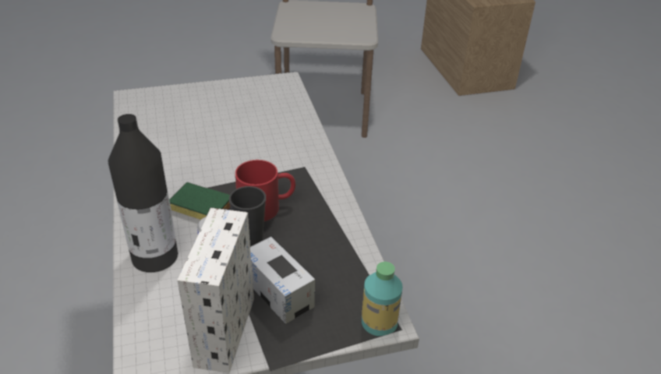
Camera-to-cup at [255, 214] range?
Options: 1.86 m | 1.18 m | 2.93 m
1.18 m
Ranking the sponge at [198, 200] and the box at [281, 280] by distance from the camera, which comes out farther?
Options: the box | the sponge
the sponge
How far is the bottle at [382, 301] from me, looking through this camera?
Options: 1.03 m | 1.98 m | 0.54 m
1.03 m
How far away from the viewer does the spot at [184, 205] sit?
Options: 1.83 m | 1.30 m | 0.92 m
1.30 m
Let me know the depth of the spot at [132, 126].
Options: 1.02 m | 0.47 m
1.02 m
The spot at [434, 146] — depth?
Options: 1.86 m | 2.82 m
2.82 m
